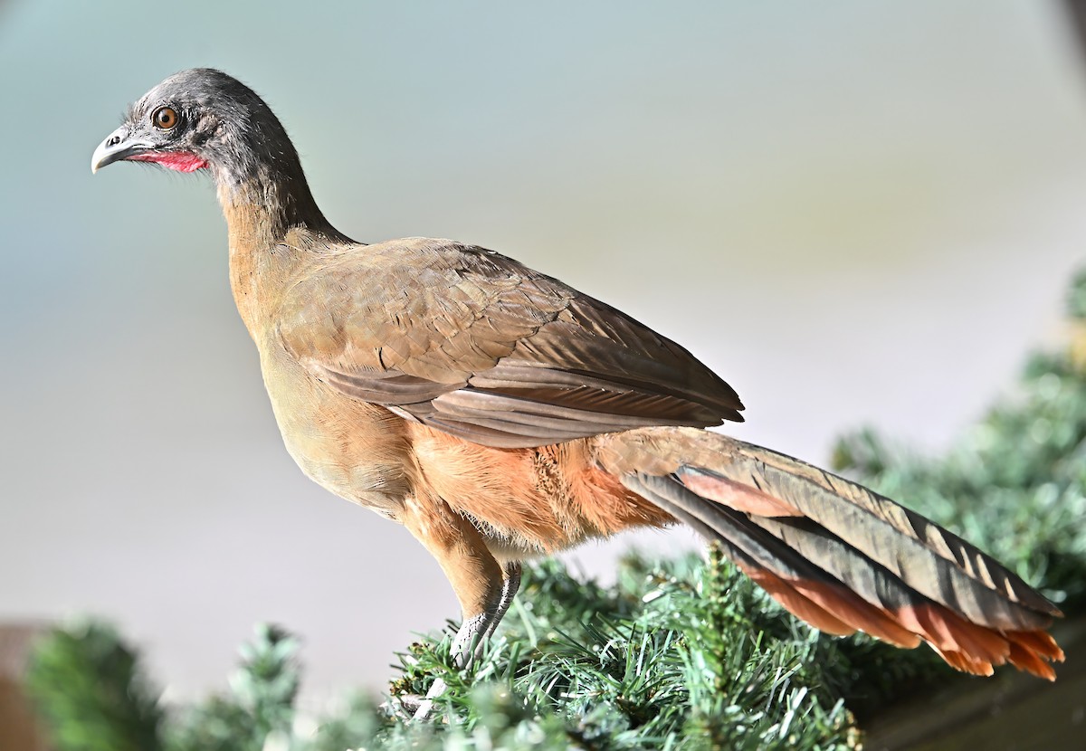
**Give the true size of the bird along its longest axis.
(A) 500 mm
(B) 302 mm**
(A) 500 mm

